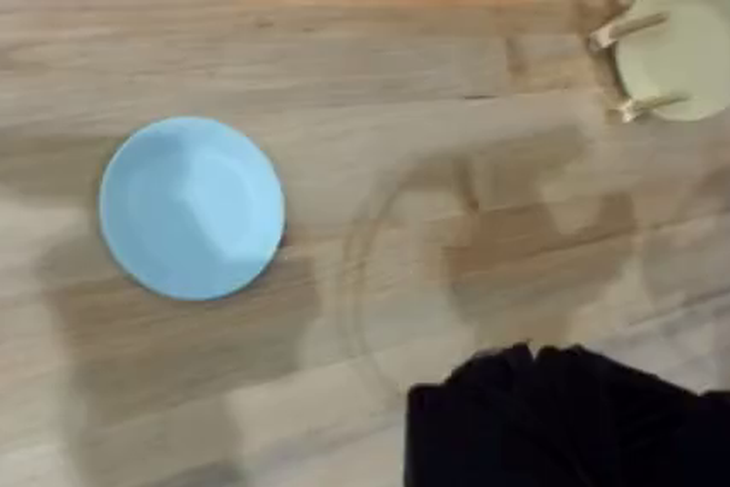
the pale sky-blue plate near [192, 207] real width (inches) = 5
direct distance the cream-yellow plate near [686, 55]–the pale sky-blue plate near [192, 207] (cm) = 41
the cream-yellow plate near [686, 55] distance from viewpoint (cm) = 50
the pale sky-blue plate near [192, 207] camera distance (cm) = 40
